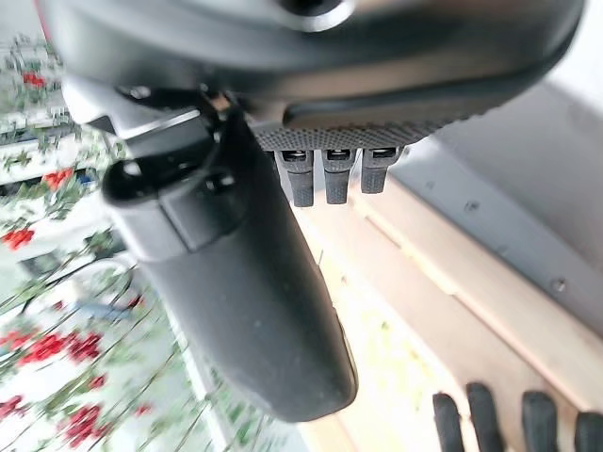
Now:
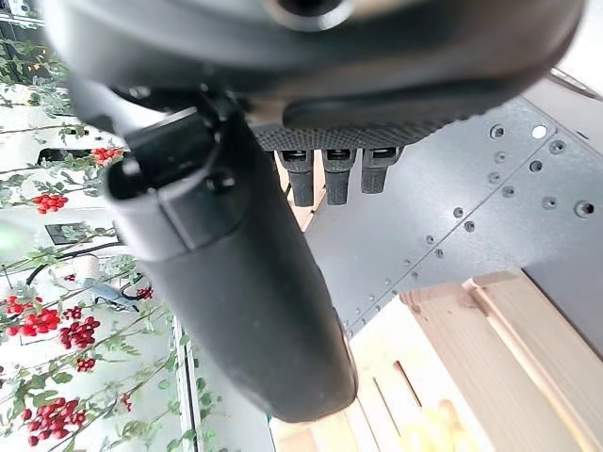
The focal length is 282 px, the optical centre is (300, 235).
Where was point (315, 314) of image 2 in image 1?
on the gripper
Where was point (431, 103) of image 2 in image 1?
on the gripper
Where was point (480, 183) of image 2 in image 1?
hidden
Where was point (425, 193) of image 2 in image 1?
hidden
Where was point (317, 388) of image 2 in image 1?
on the gripper
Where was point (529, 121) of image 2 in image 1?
hidden
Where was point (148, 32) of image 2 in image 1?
on the gripper
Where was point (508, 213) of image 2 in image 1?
hidden
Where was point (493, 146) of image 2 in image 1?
hidden
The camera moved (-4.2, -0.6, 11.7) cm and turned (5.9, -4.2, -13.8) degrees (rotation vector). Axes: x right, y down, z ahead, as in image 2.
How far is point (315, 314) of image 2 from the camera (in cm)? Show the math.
Match in image 1: it moves with the camera, so can't triangulate
Depth ≈ 7.4 cm
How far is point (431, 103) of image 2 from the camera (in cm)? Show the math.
Match in image 1: it moves with the camera, so can't triangulate
Depth ≈ 5.4 cm
